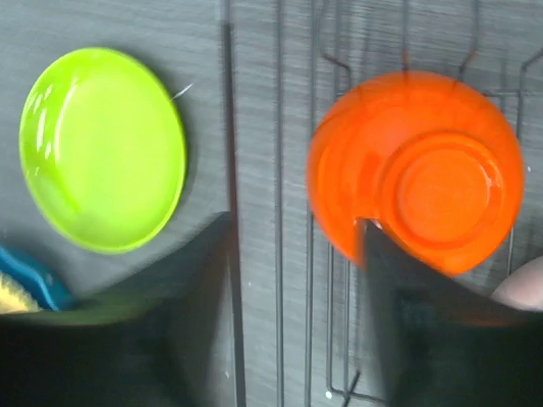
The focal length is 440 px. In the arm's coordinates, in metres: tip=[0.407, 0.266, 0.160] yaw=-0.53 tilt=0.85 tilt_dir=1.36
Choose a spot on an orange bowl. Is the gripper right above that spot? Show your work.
Orange bowl: at (415, 166)
Spot straight below the gripper: (341, 199)
Error right in the image ≈ 0.034 m
Error up in the image ≈ 0.017 m
Image right, in the arm's axes = (cos(yaw), sin(yaw)) = (cos(-0.53), sin(-0.53)) = (0.863, -0.506)
Image up, in the arm's axes = (-sin(yaw), cos(yaw)) = (0.506, 0.863)
Move = error right × image right + error up × image up = 0.034 × (0.863, -0.506) + 0.017 × (0.506, 0.863) = (0.038, -0.003) m
Goal = tip + move = (0.407, 0.266) + (0.038, -0.003) = (0.445, 0.263) m
Distance to move = √(0.038² + (-0.003)²) = 0.038 m
Lined up (within 0.02 m)? 0.038 ≥ 0.02, so no
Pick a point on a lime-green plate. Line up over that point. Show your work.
Lime-green plate: at (103, 143)
Spot straight below the gripper: (341, 199)
Error right in the image ≈ -0.206 m
Error up in the image ≈ 0.024 m
Image right, in the arm's axes = (cos(yaw), sin(yaw)) = (cos(-0.53), sin(-0.53)) = (0.863, -0.506)
Image up, in the arm's axes = (-sin(yaw), cos(yaw)) = (0.506, 0.863)
Move = error right × image right + error up × image up = -0.206 × (0.863, -0.506) + 0.024 × (0.506, 0.863) = (-0.166, 0.125) m
Goal = tip + move = (0.407, 0.266) + (-0.166, 0.125) = (0.241, 0.391) m
Distance to move = √((-0.166)² + 0.125²) = 0.208 m
Lined up before the move (within 0.02 m)? 0.208 ≥ 0.02, so no
